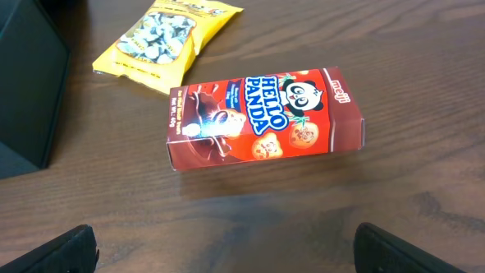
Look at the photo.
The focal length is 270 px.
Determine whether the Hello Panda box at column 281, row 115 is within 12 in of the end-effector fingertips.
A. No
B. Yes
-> B.
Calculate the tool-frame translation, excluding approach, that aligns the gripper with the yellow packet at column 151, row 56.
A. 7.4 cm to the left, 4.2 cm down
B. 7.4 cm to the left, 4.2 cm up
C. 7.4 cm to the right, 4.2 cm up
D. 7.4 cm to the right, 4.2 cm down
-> B.
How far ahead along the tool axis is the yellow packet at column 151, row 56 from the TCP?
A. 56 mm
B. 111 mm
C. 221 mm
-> C.
